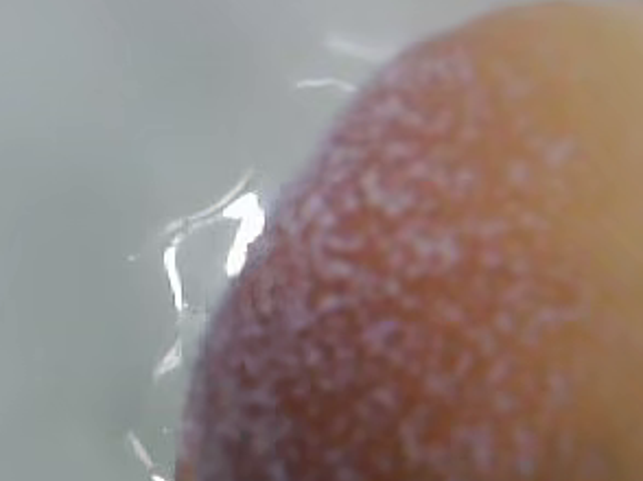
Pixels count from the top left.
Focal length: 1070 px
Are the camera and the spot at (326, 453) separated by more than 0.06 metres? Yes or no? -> Yes.
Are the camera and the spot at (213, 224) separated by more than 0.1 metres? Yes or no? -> Yes.
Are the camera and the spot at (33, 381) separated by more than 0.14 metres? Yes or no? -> Yes.
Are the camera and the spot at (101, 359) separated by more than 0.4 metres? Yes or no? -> No.
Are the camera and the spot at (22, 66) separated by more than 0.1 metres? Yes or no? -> Yes.
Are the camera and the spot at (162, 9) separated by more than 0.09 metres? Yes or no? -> Yes.
